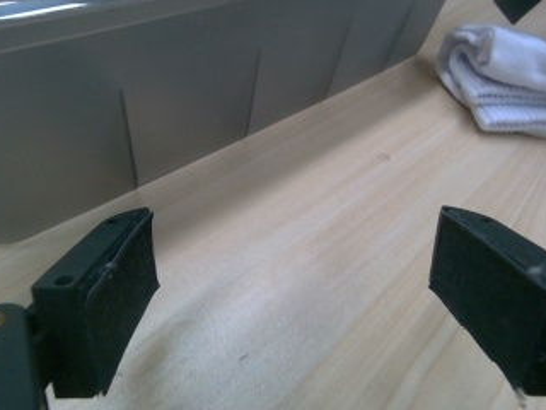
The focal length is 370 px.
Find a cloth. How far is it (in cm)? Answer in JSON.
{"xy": [538, 87], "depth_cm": 19.8}
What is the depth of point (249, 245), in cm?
14.4
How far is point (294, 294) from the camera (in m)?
0.13
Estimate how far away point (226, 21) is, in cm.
12.3
